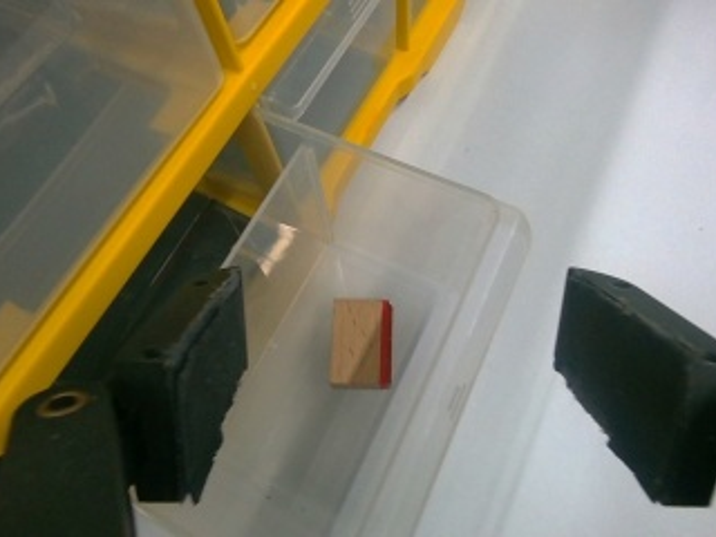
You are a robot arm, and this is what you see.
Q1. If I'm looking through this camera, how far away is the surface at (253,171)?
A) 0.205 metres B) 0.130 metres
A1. A

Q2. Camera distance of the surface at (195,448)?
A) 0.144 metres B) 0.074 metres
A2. B

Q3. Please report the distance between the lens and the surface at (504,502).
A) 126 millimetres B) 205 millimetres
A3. B

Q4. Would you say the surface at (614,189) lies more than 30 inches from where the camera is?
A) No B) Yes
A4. A

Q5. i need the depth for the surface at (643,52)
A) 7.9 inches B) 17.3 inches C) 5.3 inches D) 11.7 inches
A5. D

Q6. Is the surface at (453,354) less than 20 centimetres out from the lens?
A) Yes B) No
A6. A

